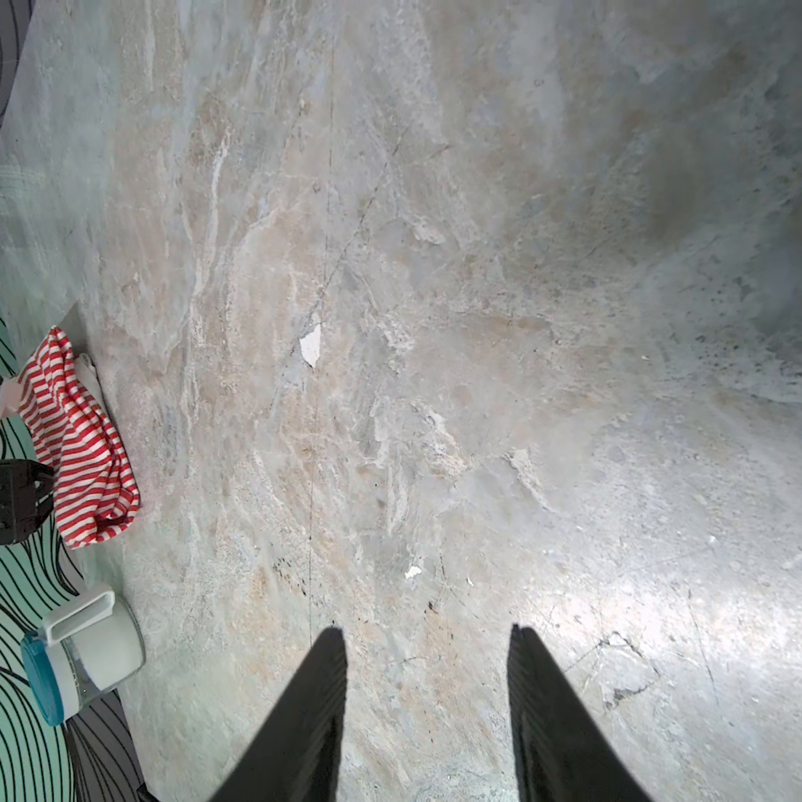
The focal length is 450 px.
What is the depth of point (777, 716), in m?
0.13
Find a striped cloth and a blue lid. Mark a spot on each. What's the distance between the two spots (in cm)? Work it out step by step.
Striped cloth: at (79, 446), depth ~ 39.9 cm
Blue lid: at (39, 670), depth ~ 41.1 cm
Offset in the image plane ~ 19.7 cm
Depth offset = 41.1 - 39.9 = 1.2 cm
Straight-line distance = sqrt(offset in the image plane**2 + depth offset**2) = sqrt(19.7**2 + 1.2**2) = 19.7 cm
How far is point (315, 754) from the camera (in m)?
0.07
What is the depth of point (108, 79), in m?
0.29
